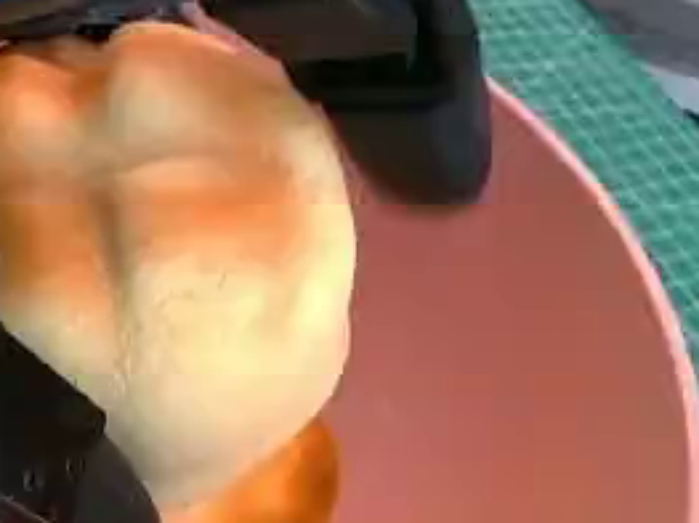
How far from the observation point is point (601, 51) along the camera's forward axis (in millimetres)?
426

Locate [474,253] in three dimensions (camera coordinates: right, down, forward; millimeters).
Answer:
(27, -2, 229)

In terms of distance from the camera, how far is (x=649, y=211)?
362 mm

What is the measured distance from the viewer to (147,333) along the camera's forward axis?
0.12 m

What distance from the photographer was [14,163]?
117mm

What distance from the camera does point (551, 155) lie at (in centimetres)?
22.0

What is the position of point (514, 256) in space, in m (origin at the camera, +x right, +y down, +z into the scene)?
(0.034, -0.002, 0.223)

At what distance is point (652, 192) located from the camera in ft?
1.21

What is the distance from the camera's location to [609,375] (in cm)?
19.9

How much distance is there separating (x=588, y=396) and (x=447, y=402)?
1.35 inches

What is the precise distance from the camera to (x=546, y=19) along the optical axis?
432 millimetres

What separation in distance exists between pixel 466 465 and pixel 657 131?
8.77 inches

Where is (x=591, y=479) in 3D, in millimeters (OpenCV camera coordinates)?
(42, 37, 190)

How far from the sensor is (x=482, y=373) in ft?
0.73
